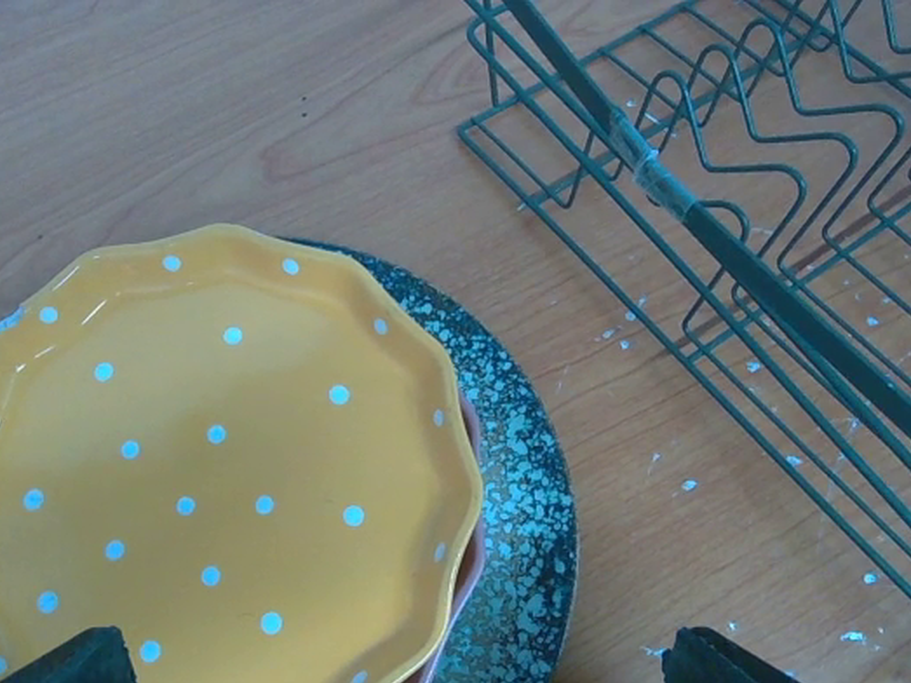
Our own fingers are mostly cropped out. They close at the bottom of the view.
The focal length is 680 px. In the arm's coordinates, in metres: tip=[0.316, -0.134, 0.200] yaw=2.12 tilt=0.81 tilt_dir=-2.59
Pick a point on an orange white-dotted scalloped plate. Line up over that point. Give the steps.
Orange white-dotted scalloped plate: at (204, 506)
Spot straight below the gripper: (401, 681)
Error right in the picture: about -0.071 m
Error up in the picture: about 0.059 m
Picture right, in the arm's axes = (cos(yaw), sin(yaw)) = (cos(2.12), sin(2.12)) = (-0.522, 0.853)
Picture up, in the arm's axes = (-sin(yaw), cos(yaw)) = (-0.853, -0.522)
Move = error right * picture right + error up * picture up = -0.071 * (-0.522, 0.853) + 0.059 * (-0.853, -0.522) = (-0.013, -0.091) m
New position = tip + move = (0.316, -0.134) + (-0.013, -0.091) = (0.303, -0.225) m
Distance to move = sqrt((-0.013)^2 + (-0.091)^2) = 0.092 m
Already lined up (within 0.02 m)? 0.092 >= 0.02, so no
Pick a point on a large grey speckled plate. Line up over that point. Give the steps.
Large grey speckled plate: at (526, 523)
Spot straight below the gripper: (401, 681)
Error right in the picture: about 0.051 m
Error up in the picture: about 0.061 m
Picture right, in the arm's axes = (cos(yaw), sin(yaw)) = (cos(2.12), sin(2.12)) = (-0.522, 0.853)
Picture up, in the arm's axes = (-sin(yaw), cos(yaw)) = (-0.853, -0.522)
Move = error right * picture right + error up * picture up = 0.051 * (-0.522, 0.853) + 0.061 * (-0.853, -0.522) = (-0.079, 0.012) m
New position = tip + move = (0.316, -0.134) + (-0.079, 0.012) = (0.237, -0.122) m
Distance to move = sqrt((-0.079)^2 + 0.012^2) = 0.080 m
Already lined up (within 0.02 m)? 0.080 >= 0.02, so no
